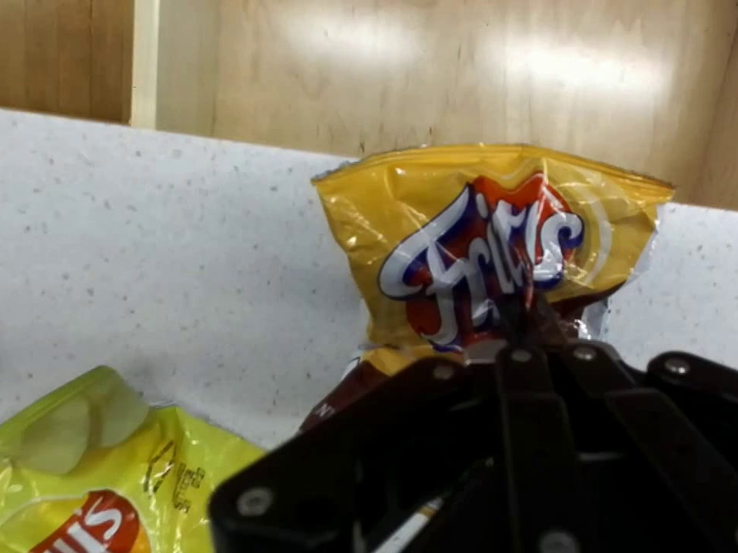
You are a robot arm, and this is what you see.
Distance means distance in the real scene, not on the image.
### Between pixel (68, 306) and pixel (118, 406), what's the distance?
Close to 6.0 centimeters.

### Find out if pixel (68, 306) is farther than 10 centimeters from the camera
yes

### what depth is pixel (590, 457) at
Estimated at 9.7 centimeters.

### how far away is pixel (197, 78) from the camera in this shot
It's 35.7 centimeters away.

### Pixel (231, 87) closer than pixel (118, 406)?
no

